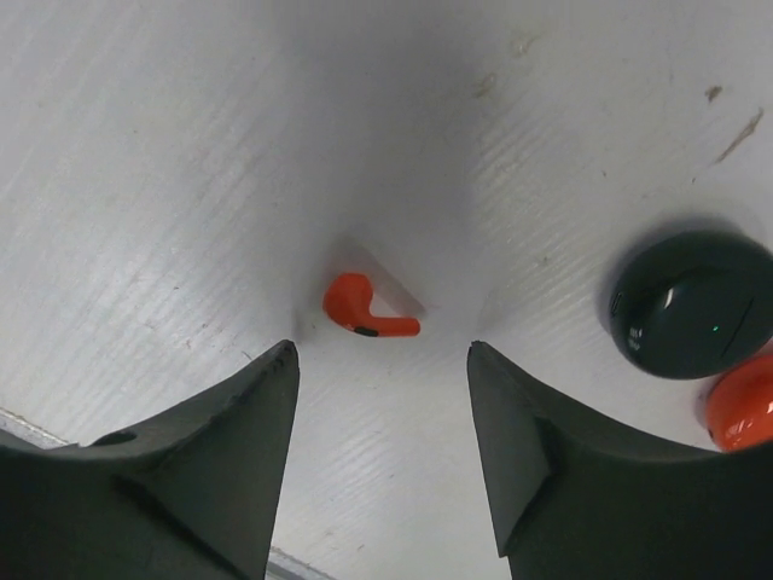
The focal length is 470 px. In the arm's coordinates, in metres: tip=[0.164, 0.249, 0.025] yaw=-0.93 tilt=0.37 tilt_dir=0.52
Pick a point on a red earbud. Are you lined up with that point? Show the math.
Red earbud: at (350, 293)
Spot straight below the gripper: (383, 335)
Gap right in the picture ≈ -0.010 m
Gap up in the picture ≈ 0.021 m
Picture right, in the arm's axes = (cos(yaw), sin(yaw)) = (cos(-0.93), sin(-0.93)) = (0.598, -0.802)
Picture up, in the arm's axes = (-sin(yaw), cos(yaw)) = (0.802, 0.598)
Move = gap right × picture right + gap up × picture up = -0.010 × (0.598, -0.802) + 0.021 × (0.802, 0.598) = (0.011, 0.021) m
Goal = tip + move = (0.164, 0.249) + (0.011, 0.021) = (0.175, 0.270) m
Distance to move = √(0.011² + 0.021²) = 0.024 m
Lined up (within 0.02 m)? 0.024 ≥ 0.02, so no
